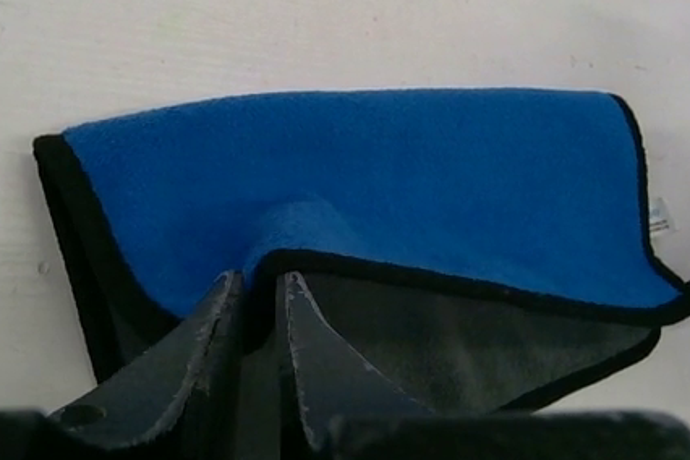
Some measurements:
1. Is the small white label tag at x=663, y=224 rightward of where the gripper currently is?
yes
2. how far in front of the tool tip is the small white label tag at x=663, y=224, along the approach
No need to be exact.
about 14 centimeters
